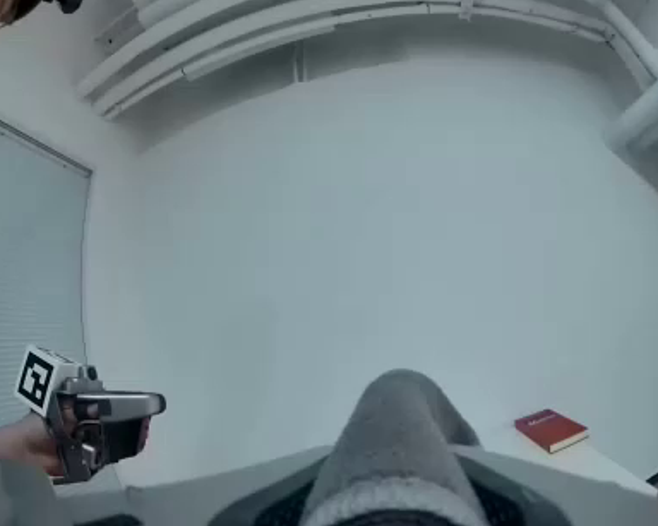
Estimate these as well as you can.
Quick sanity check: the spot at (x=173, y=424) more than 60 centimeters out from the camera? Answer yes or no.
yes
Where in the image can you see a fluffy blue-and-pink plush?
not in this picture
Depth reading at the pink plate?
can't see any pink plate
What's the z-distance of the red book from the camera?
around 54.5 centimeters
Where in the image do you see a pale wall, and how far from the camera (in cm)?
(x=408, y=209), 102.5 centimeters
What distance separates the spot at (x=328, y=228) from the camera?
around 108.6 centimeters
